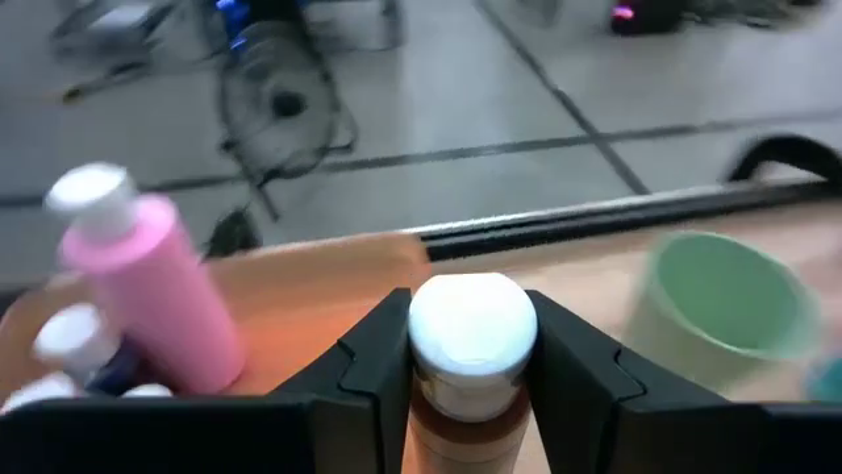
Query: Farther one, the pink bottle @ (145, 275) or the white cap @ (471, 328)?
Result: pink bottle
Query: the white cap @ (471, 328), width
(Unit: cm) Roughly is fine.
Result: 2
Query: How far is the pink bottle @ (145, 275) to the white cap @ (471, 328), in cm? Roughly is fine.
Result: 18
